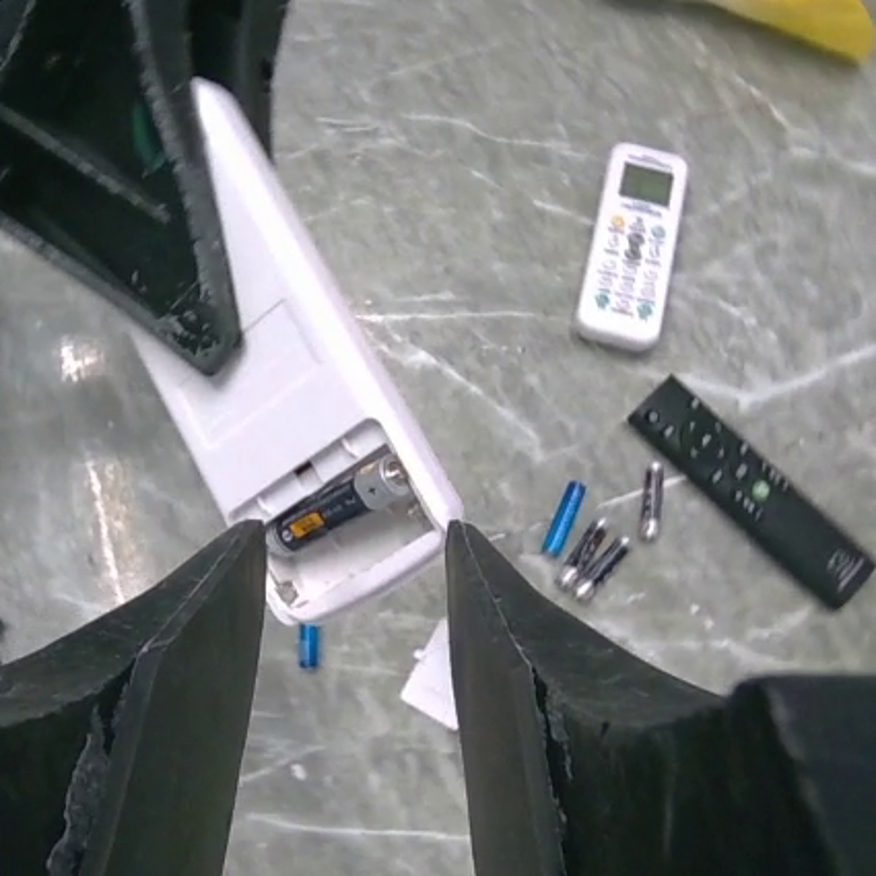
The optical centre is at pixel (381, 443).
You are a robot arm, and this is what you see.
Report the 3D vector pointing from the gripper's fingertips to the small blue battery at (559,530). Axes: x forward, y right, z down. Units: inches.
(11.4, 4.0, 1.2)

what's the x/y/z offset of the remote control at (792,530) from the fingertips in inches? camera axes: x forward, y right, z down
(11.4, 9.0, 1.2)

